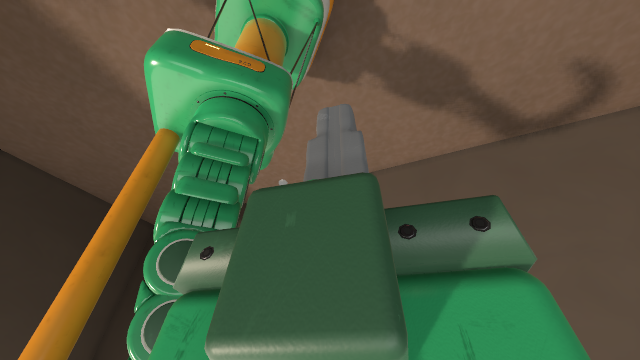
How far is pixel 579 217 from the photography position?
134.3cm

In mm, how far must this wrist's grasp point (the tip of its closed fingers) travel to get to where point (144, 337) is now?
353

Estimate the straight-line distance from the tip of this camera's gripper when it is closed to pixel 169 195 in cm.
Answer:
36.6

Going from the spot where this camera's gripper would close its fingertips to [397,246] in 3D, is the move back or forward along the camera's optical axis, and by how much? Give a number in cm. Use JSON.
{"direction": "back", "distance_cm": 8.9}

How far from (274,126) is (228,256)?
0.55 metres

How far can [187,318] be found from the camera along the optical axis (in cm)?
6.5

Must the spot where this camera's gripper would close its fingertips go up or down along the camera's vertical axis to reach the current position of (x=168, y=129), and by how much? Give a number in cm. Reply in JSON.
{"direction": "up", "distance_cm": 9.1}

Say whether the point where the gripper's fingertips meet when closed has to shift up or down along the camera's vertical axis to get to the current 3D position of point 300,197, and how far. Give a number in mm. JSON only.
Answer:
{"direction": "down", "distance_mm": 37}

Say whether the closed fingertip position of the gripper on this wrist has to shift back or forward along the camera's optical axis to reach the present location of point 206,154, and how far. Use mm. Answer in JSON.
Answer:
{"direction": "forward", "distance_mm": 311}

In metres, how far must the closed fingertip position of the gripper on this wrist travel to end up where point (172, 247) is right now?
0.33

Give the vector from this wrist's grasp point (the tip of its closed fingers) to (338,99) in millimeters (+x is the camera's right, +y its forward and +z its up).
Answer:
(102, 1388, 462)

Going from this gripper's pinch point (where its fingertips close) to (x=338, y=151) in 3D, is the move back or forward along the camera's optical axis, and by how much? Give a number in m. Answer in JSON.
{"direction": "back", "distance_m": 0.040}

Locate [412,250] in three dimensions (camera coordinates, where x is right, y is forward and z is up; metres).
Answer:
(0.023, 0.063, -0.018)

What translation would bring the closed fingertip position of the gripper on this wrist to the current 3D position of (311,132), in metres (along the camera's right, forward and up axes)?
(-0.071, 1.604, 0.300)

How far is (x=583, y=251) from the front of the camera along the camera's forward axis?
125.8 cm

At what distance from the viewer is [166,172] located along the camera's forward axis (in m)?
2.15

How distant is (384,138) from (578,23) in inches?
42.14

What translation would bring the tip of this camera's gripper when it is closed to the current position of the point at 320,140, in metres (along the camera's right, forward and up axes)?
(-0.011, -0.032, -0.014)

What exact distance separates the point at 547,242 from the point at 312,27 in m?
1.59

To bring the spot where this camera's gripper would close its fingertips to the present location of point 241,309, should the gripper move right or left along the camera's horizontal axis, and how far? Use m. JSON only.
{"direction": "left", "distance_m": 0.024}
